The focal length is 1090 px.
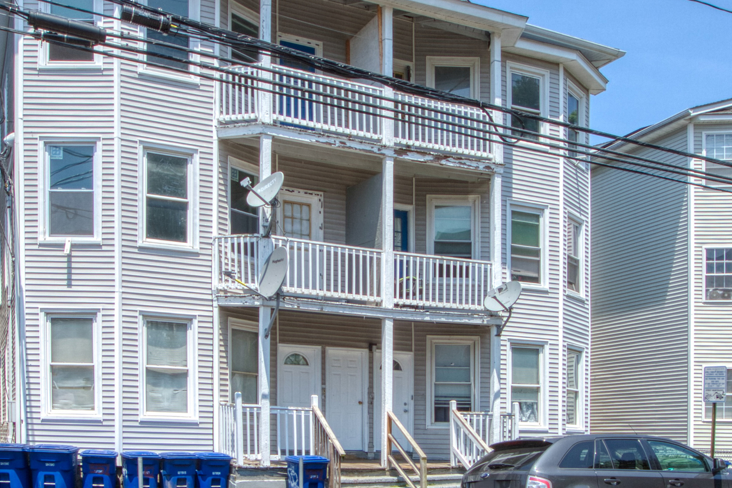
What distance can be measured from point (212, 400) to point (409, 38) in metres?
8.43

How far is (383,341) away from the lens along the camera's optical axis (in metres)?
19.2

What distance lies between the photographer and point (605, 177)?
31655 mm

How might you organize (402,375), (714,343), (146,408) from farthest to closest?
(714,343), (402,375), (146,408)

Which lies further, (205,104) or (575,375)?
(575,375)

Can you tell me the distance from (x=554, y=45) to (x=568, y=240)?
420 centimetres

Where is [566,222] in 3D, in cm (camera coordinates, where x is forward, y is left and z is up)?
(2379, -430, 47)

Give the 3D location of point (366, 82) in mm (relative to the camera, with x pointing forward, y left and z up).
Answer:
(20371, -12, 3034)

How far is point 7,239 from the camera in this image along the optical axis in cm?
2004

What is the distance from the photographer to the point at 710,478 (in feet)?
43.6

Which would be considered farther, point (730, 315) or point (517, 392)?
point (730, 315)

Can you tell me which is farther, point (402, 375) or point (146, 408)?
point (402, 375)

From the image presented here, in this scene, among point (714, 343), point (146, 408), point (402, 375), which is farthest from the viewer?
point (714, 343)

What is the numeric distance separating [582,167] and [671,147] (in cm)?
539

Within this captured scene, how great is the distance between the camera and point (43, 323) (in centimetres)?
1749

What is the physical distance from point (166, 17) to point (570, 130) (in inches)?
535

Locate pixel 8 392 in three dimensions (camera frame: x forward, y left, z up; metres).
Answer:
(18.65, 6.19, -2.57)

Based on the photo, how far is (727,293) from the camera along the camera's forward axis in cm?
2825

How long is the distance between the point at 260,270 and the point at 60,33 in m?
7.25

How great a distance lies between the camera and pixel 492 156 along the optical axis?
21020mm

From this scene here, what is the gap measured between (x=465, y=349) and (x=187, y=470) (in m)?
7.70

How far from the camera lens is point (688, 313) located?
1115 inches

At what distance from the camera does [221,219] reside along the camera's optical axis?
19.0 metres
